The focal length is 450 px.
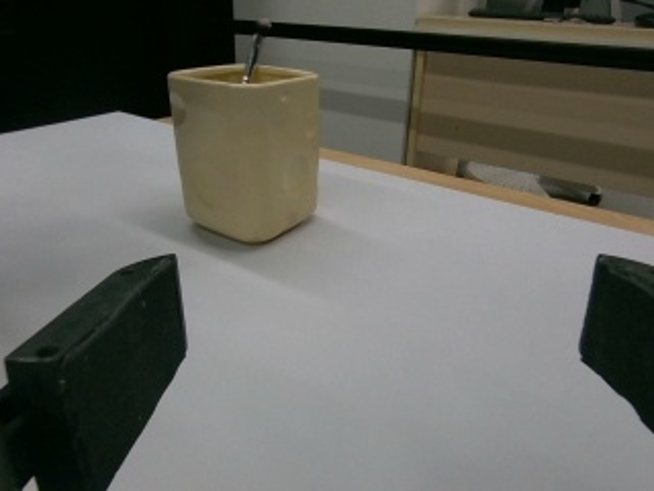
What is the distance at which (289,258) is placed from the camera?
0.30m

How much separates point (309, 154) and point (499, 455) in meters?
0.22

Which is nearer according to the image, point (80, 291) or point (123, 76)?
point (80, 291)

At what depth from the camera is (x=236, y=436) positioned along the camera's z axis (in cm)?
17.9

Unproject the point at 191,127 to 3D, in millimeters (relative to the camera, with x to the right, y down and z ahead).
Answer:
(-88, -76, 290)

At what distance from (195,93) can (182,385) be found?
0.573 feet

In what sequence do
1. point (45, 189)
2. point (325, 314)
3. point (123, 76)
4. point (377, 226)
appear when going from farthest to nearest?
1. point (123, 76)
2. point (45, 189)
3. point (377, 226)
4. point (325, 314)

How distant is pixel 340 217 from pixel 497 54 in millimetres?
845

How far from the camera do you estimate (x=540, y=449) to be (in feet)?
0.57

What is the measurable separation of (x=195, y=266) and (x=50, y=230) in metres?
0.13

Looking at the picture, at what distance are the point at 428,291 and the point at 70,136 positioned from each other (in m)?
0.50

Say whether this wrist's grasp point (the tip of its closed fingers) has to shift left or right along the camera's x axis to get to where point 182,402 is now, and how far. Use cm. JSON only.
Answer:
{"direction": "left", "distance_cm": 7.5}

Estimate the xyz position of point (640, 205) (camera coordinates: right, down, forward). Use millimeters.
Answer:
(1315, -167, 1803)

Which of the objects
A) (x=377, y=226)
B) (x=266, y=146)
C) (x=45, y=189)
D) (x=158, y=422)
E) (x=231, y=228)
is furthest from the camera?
(x=45, y=189)

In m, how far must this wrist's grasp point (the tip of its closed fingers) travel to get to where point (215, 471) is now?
0.11

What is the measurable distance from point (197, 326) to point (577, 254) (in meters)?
0.26

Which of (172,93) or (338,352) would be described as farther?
(172,93)

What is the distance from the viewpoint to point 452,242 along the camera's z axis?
32.8 cm

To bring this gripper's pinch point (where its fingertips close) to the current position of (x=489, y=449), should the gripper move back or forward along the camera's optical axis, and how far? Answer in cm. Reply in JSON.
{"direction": "forward", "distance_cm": 6.3}

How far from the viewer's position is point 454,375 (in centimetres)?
21.0

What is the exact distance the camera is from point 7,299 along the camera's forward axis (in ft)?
0.84

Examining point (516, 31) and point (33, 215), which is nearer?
point (33, 215)

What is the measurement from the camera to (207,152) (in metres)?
0.29

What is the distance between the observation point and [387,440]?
178 millimetres

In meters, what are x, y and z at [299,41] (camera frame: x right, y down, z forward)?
(-0.097, -0.723, 1.578)

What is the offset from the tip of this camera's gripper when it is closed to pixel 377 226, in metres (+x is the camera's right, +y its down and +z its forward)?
(0.027, -0.022, 0.239)

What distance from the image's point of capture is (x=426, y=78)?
142.6 cm
